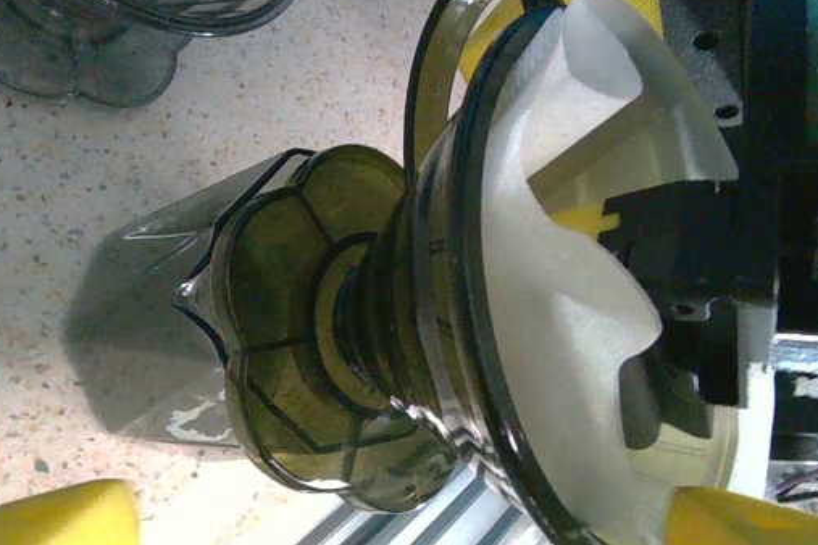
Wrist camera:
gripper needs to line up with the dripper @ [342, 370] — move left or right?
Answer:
left
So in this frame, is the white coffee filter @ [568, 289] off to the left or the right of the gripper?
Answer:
right
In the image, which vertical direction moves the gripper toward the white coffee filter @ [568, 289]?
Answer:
up
